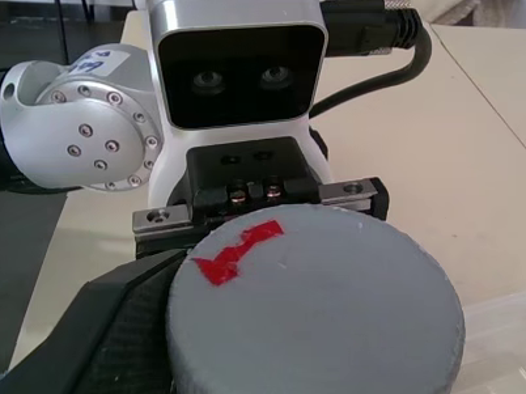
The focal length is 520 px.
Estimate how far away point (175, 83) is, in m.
0.129
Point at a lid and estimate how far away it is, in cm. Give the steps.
Pixel: (318, 329)
Opposite edges: (169, 337), (463, 337)
Span in the image = 463 − 169 = 294 px
Real span ≈ 4.5 cm
Distance = focal length × real span ÷ span in the image = 520 × 4.5 ÷ 294 = 8.0 cm
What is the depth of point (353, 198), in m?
0.159
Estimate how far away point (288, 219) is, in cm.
9.6
